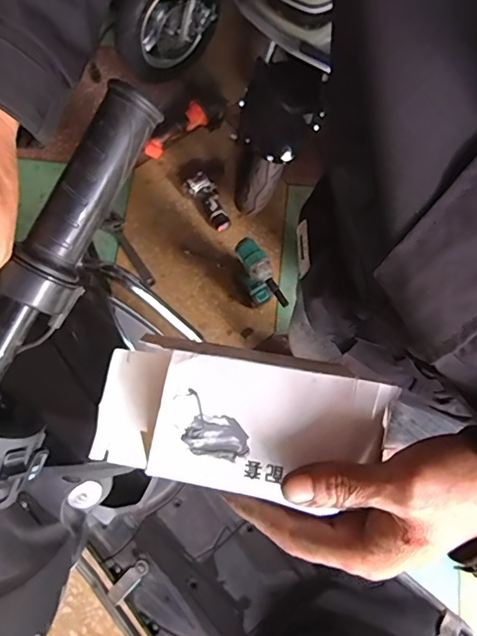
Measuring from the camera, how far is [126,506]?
60.3 cm

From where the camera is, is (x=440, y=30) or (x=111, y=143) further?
(x=111, y=143)

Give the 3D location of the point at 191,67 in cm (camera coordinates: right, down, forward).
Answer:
(-16.7, -89.1, 171.6)

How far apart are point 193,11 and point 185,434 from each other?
153.2 centimetres

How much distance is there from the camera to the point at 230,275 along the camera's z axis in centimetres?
145.1

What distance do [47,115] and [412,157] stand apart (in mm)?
205

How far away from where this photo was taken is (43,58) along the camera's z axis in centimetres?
27.2

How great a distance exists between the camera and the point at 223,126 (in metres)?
1.614

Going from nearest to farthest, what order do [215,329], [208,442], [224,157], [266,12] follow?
[208,442], [266,12], [215,329], [224,157]

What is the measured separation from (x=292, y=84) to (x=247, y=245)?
1.422 ft

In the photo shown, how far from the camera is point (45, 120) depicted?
11.06 inches

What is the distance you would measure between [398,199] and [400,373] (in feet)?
0.742

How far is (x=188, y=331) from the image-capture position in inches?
35.59

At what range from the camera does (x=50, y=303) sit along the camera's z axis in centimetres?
28.9

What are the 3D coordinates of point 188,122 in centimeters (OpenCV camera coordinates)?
(-16.4, -63.9, 157.8)

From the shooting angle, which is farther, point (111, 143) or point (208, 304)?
point (208, 304)

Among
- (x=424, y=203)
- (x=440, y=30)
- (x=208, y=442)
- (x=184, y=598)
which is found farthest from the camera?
(x=184, y=598)

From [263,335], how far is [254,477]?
1116 millimetres

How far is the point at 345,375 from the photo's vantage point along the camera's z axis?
282 mm

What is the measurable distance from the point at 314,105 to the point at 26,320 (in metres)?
1.135

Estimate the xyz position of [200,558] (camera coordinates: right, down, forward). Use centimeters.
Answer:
(-7.4, 46.9, 94.1)

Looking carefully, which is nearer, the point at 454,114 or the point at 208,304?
the point at 454,114

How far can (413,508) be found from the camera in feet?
0.754
